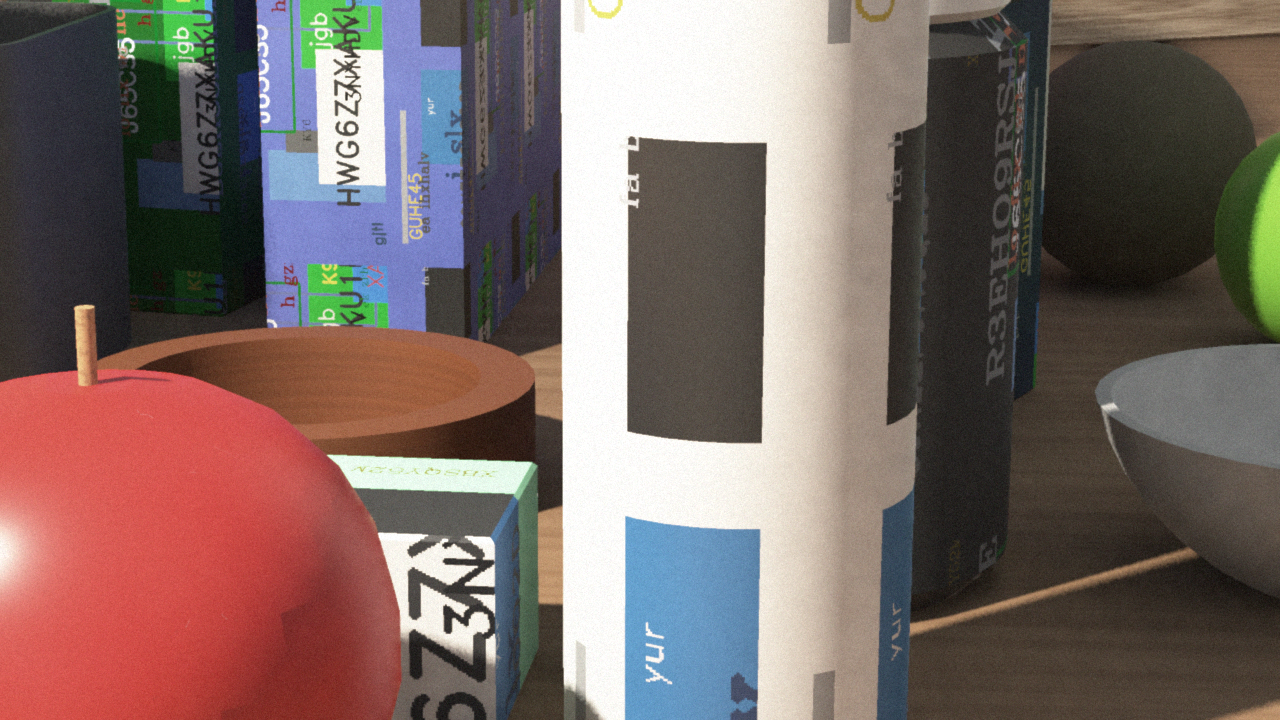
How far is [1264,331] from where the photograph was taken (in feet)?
2.107

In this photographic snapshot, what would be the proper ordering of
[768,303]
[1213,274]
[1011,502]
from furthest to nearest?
[1213,274], [1011,502], [768,303]

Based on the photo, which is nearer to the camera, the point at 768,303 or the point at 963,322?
the point at 768,303

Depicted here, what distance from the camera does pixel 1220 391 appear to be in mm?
507

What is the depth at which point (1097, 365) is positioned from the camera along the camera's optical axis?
25.07 inches

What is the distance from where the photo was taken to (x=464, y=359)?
0.541 meters

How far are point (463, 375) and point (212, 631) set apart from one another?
0.251 meters

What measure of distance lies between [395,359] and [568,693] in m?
0.197

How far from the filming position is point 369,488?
0.406 metres

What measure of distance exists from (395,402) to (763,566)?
0.741ft

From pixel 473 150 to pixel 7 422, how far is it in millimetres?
330

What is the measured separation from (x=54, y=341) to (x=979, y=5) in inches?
10.34

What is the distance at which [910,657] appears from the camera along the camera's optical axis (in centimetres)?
42.9

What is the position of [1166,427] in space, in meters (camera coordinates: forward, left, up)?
(0.496, -0.107, -0.014)

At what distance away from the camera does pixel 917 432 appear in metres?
0.436

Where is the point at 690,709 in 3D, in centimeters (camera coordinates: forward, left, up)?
(35.3, -0.7, -5.0)

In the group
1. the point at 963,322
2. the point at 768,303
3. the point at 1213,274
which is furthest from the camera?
the point at 1213,274

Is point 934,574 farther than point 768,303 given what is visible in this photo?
Yes

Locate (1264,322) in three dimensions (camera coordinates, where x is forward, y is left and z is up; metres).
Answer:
(0.636, -0.162, 0.010)

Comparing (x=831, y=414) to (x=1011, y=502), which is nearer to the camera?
(x=831, y=414)

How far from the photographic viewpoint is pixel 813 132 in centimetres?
33.3

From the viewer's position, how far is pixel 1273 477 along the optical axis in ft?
1.394

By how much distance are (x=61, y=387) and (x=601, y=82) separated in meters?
0.085
